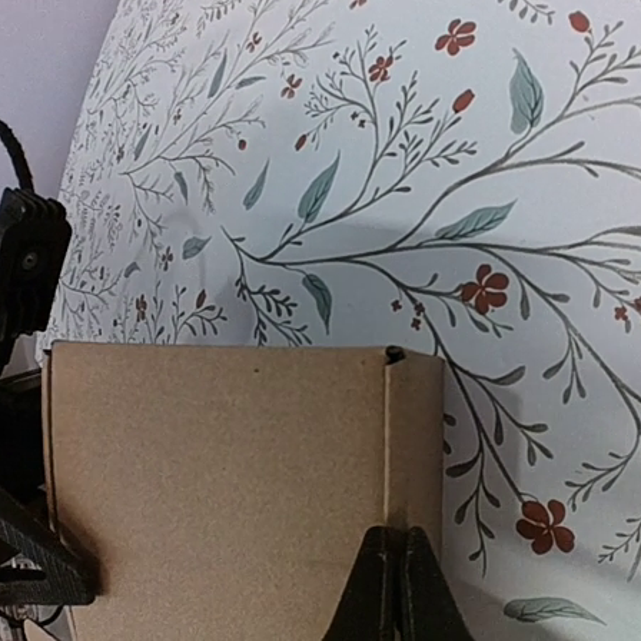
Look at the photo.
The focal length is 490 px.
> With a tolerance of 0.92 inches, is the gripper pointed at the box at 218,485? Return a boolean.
false
